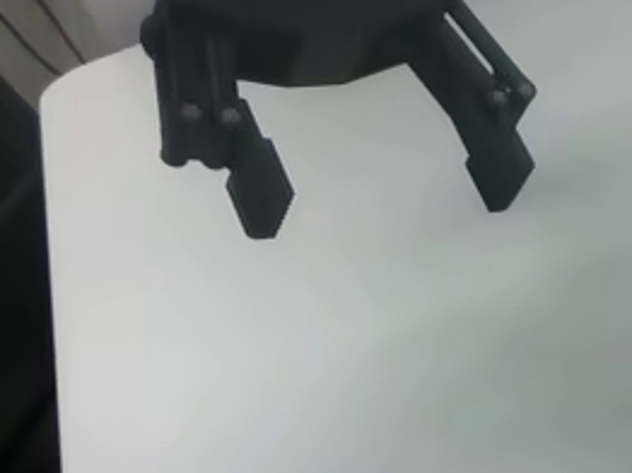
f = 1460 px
[INFO] depth of the surface at (377, 213): 24 in.
[INFO] the surface at (445, 293) depth estimate: 21 in.
[INFO] the surface at (469, 290) depth estimate: 21 in.
[INFO] the surface at (129, 261) depth value: 25 in.
[INFO] the surface at (100, 184) or the surface at (531, 215) nearer camera: The surface at (531, 215).
[INFO] the surface at (630, 10) distance to camera: 27 in.
